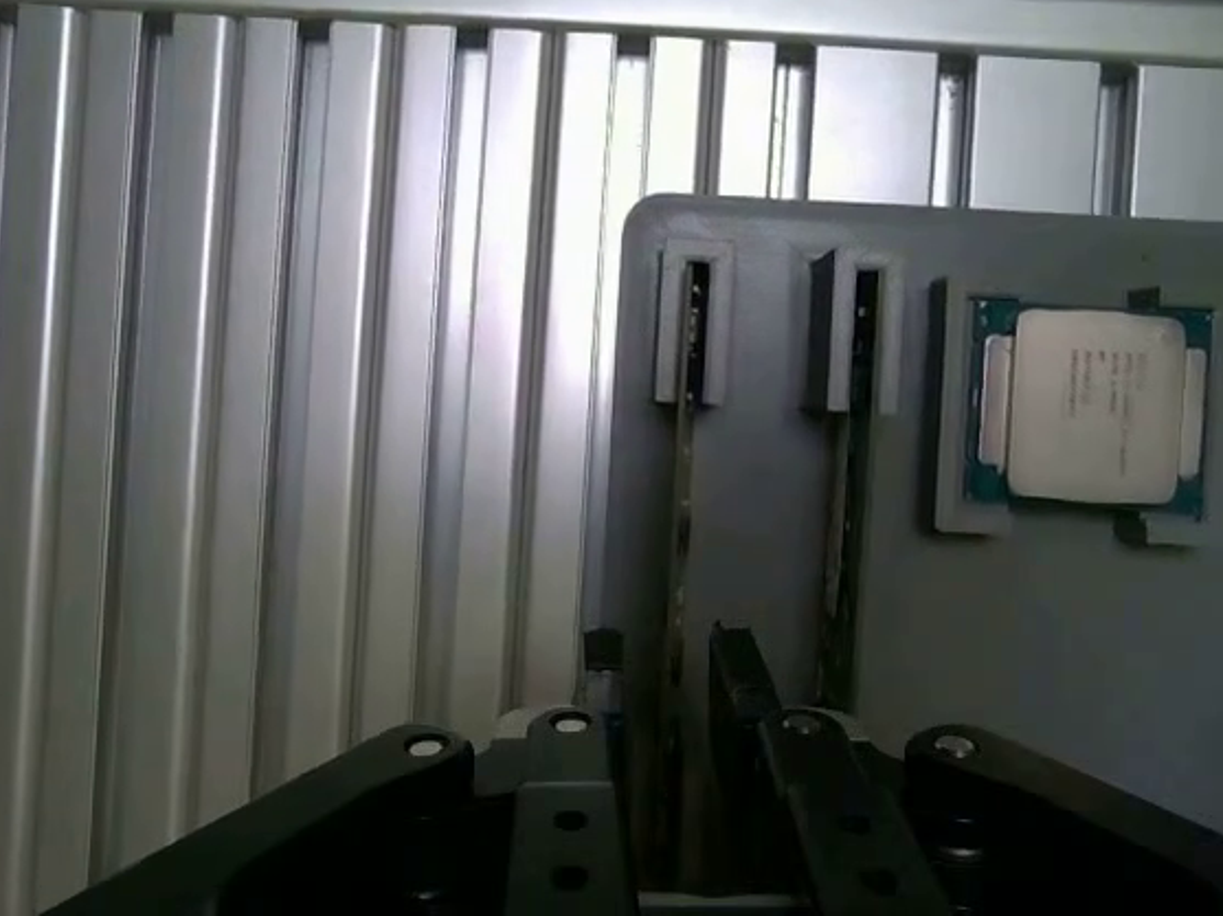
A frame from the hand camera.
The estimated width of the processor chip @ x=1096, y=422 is 0.039 m.
